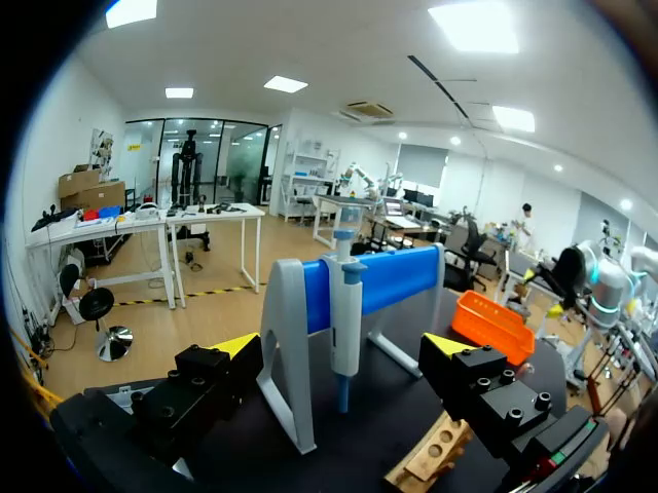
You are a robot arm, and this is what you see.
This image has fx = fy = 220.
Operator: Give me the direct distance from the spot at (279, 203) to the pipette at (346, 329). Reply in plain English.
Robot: They're about 4.82 metres apart.
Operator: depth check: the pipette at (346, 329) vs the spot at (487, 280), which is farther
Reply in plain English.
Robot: The spot at (487, 280), by depth.
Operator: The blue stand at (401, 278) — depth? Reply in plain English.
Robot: The blue stand at (401, 278) sits about 0.28 metres away.
